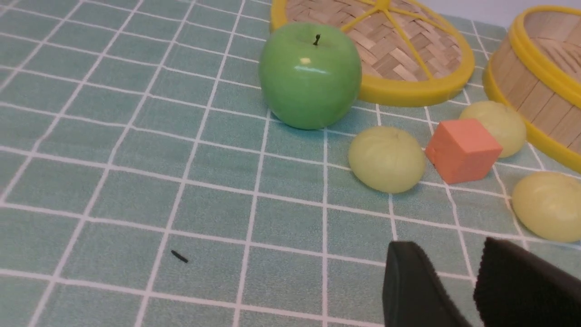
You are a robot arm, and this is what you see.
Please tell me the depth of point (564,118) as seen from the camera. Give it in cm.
35.2
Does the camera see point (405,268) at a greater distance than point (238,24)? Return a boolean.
False
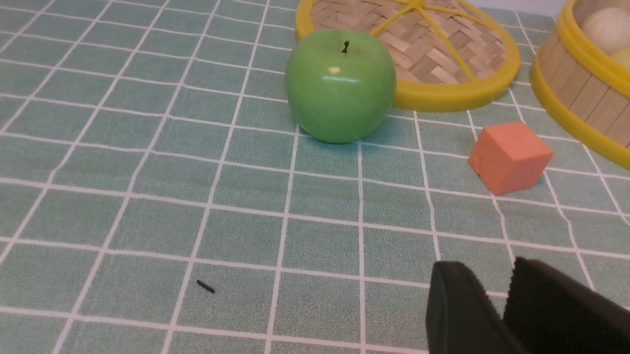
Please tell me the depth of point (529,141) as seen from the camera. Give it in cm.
30.8
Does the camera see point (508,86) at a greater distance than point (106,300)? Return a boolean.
True
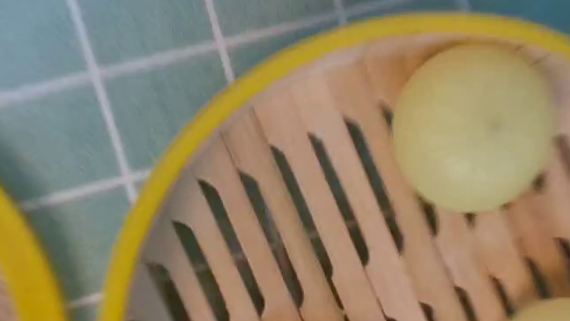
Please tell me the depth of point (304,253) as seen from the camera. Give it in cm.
29.0
